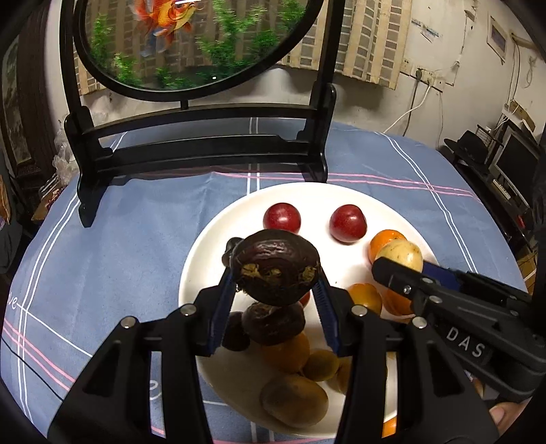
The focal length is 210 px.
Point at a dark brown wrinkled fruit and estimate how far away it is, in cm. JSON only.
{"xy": [278, 270], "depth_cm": 9.4}
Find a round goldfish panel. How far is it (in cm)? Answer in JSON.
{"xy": [191, 44], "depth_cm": 15.8}
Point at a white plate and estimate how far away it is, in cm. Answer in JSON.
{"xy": [212, 232], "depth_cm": 18.9}
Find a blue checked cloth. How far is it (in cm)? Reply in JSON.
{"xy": [102, 260], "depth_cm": 18.0}
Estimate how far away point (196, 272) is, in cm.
16.3
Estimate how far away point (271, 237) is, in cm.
9.9
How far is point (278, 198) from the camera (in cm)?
23.3
